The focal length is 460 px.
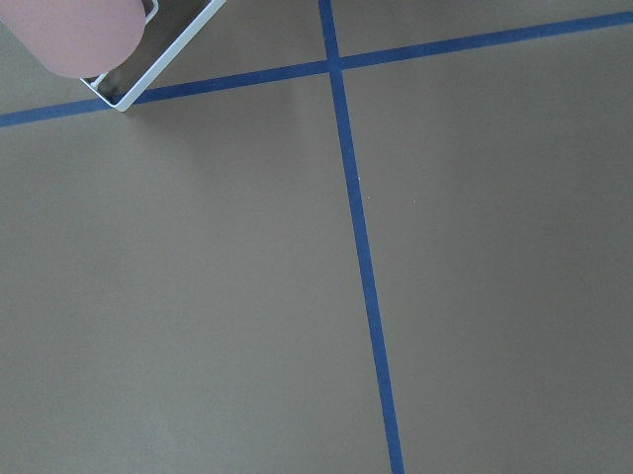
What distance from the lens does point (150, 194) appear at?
0.365m

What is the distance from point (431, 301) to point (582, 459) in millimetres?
175

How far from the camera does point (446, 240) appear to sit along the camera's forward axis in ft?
1.190

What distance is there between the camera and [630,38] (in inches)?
14.01

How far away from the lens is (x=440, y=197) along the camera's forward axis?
0.362 meters

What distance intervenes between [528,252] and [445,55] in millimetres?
167

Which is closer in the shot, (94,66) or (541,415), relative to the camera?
(94,66)

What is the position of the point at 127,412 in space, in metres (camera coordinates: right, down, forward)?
(-0.153, 0.139, 0.370)

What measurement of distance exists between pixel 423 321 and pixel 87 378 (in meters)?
0.273

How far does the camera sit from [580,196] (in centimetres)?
36.0

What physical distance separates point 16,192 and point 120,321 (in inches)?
5.23

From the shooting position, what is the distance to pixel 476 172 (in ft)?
1.184

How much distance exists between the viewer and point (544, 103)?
359 millimetres

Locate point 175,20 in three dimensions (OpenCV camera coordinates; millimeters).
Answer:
(-111, -172, 360)

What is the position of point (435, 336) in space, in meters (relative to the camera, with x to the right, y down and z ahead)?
(0.094, 0.077, 0.365)

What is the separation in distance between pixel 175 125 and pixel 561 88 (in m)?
0.304

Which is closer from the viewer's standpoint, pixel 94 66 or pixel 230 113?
pixel 94 66

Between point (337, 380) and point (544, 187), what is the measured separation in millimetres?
223

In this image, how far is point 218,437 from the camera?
1.210 ft

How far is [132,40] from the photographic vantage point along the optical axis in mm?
297

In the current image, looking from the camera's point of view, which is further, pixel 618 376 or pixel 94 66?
pixel 618 376
